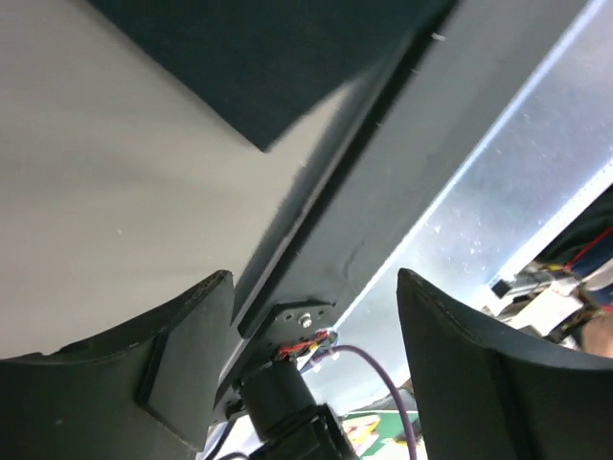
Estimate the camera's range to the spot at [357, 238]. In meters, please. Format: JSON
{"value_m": 0.313}
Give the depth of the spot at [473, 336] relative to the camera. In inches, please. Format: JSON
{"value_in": 3.2}
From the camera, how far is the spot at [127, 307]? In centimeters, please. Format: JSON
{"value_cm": 23.4}
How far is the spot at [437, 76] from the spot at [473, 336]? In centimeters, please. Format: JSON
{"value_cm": 19.7}
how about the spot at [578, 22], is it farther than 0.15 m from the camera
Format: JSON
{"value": true}
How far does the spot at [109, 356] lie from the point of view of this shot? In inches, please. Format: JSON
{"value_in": 2.5}
